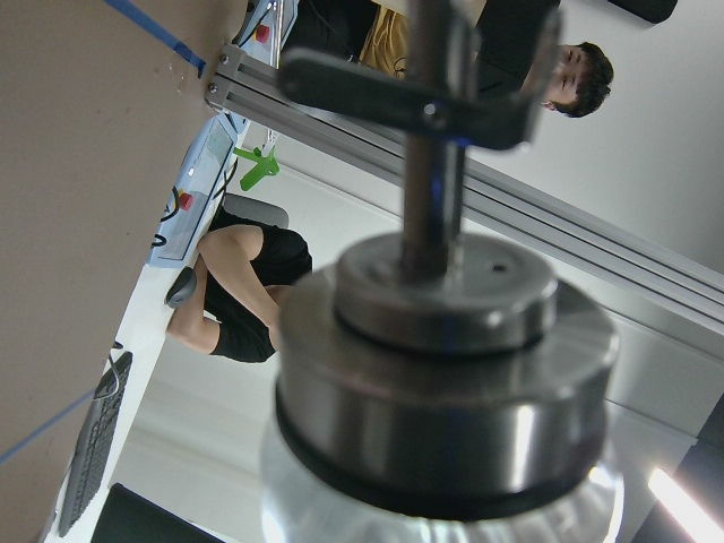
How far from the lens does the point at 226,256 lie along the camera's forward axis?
49.49 inches

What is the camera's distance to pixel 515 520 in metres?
0.163

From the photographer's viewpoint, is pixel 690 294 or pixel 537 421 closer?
pixel 537 421

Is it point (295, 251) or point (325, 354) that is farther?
point (295, 251)

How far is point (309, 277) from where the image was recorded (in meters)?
0.192

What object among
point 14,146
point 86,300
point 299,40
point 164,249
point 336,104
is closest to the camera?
point 336,104

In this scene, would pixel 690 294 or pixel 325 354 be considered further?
pixel 690 294

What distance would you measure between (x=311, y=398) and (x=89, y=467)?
3.758ft

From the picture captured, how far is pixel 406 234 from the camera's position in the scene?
0.531 feet

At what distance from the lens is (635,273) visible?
595 millimetres

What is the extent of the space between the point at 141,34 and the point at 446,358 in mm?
374

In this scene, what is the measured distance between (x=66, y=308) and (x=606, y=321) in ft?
1.488

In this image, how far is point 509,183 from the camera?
1.892 feet

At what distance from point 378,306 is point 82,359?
521 millimetres

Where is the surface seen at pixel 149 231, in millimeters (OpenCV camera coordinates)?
(-242, -44, 594)

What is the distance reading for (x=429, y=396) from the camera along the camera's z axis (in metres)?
0.136

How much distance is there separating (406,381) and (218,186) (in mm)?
1080

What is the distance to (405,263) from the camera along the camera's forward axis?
0.165 m

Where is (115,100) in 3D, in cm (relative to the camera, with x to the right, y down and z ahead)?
(-19.0, -13.0, 40.1)

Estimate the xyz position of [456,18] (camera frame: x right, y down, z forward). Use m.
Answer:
(0.024, -0.065, 0.135)

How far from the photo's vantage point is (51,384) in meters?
0.510

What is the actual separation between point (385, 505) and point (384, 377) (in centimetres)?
3.9

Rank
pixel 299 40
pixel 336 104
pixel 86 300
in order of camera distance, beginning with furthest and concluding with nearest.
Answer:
pixel 299 40
pixel 86 300
pixel 336 104
